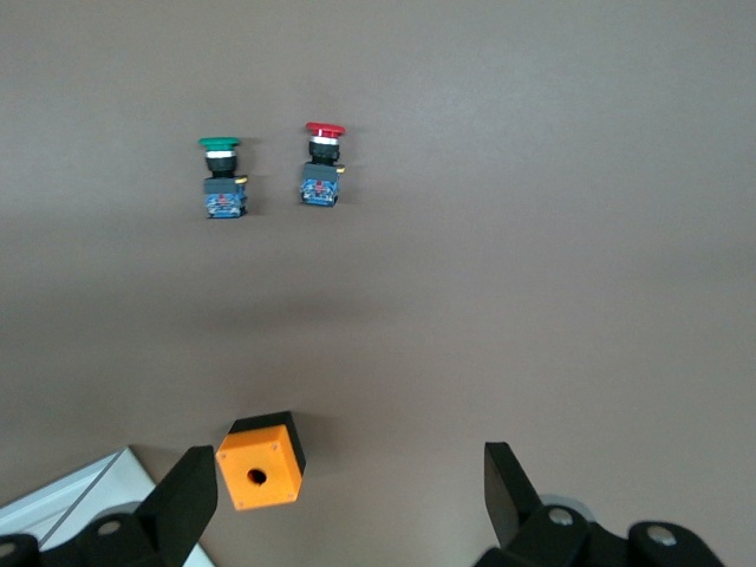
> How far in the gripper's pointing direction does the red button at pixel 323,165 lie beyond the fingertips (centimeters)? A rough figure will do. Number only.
30
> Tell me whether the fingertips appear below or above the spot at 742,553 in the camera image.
above
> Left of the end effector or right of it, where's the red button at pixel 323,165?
left
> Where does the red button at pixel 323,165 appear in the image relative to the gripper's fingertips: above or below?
above
